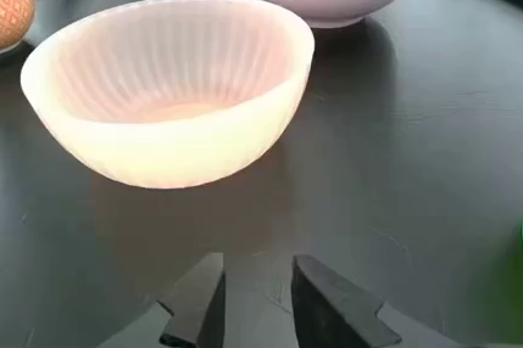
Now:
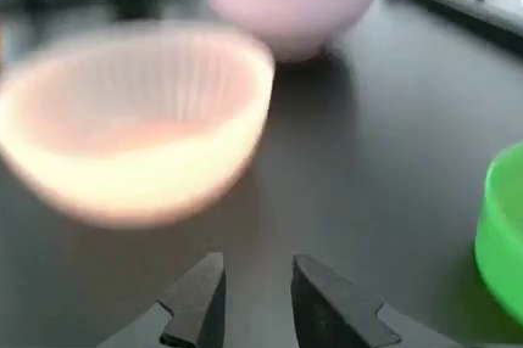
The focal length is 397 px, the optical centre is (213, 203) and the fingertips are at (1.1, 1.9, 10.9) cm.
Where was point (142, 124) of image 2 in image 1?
[178, 95]
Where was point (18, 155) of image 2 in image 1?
[52, 123]
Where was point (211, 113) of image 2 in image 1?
[246, 86]
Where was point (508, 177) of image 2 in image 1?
out of view
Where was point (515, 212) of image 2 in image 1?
out of view
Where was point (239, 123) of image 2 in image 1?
[276, 96]
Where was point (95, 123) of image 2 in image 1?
[132, 91]
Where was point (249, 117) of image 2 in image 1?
[286, 92]
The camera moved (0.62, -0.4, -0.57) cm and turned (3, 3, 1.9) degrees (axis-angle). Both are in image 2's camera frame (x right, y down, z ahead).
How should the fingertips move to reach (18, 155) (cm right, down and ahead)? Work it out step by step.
Match in image 1: (52, 123)
Lens distortion: small
Without the rotation = (52, 123) rotated by (-3, -3, -1.9) degrees = (27, 149)
Shift in x = 27 − 18 = 9 px, too small to triangulate
Depth ≈ 21.5 cm
Right of the camera ≈ -10.7 cm
Down from the camera ≈ -2.7 cm
Offset = (right, down, depth) − fingertips = (-10.7, -2.7, 21.5) − (1.1, 1.9, 10.9) = (-11.8, -4.6, 10.6) cm
If I closed now, would that point be between the fingertips? no
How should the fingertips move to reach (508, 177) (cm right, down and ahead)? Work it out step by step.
Match in image 1: out of view, so can't triangulate
Depth ≈ 20.7 cm
Right of the camera ≈ 15.6 cm
Down from the camera ≈ -1.4 cm
Offset = (right, down, depth) − fingertips = (15.6, -1.4, 20.7) − (1.1, 1.9, 10.9) = (14.5, -3.3, 9.8) cm
If I closed now, would that point be between the fingertips? no
